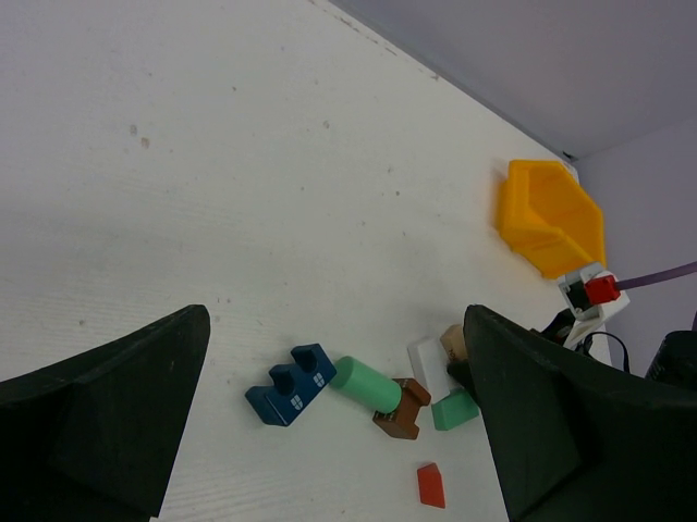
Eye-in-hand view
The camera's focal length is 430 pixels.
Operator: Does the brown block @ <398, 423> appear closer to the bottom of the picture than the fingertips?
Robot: Yes.
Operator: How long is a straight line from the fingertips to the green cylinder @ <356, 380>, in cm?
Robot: The separation between the fingertips and the green cylinder @ <356, 380> measures 20.4 cm.
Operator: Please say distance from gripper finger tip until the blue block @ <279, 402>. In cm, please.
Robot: Straight-line range from the fingertips to the blue block @ <279, 402>: 16.4 cm.
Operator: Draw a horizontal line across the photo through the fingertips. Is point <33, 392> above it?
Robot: No.
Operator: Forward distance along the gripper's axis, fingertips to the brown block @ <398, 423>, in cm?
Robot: The fingertips would draw even with the brown block @ <398, 423> after a forward move of 5.7 cm.
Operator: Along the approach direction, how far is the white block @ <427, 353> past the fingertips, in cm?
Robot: In the pointing direction, the distance still to close between the jaws and the white block @ <427, 353> is 13.7 cm.
